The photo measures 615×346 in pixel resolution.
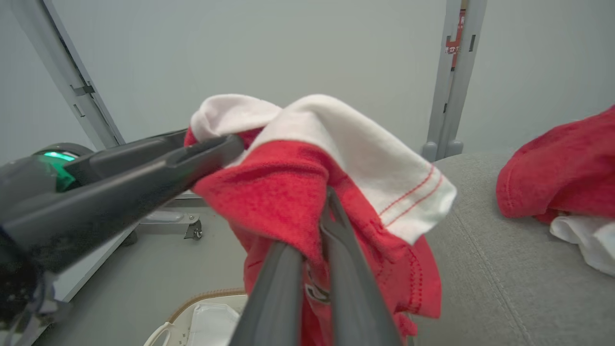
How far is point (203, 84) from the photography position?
670mm

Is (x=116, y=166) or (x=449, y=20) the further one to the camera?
(x=449, y=20)

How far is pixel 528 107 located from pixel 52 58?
127.1 cm

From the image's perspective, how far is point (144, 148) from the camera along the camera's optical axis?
134mm

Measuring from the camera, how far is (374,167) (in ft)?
0.352

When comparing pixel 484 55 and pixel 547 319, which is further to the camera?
pixel 484 55

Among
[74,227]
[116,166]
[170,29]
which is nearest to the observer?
[74,227]

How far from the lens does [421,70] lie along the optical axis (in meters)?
0.584

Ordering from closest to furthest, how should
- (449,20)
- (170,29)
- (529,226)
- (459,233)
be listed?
(529,226), (459,233), (449,20), (170,29)

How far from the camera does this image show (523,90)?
57.7 cm

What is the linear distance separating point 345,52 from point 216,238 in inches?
27.99

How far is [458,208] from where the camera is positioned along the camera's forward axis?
316 mm

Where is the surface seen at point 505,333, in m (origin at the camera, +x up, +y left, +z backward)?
(-0.130, -0.176, -0.201)

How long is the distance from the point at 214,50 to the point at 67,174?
1.992ft

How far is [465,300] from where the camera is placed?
0.249 m

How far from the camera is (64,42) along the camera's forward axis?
1.981ft

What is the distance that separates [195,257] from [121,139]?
49.4 centimetres

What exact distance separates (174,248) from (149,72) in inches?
22.48

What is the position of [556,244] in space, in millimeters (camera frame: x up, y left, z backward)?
(-55, -249, -225)

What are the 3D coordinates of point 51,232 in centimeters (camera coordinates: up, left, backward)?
(-1.4, 8.5, -7.3)

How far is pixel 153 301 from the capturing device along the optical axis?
2.170ft

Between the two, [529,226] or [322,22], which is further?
[322,22]

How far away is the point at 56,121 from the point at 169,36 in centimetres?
36.9
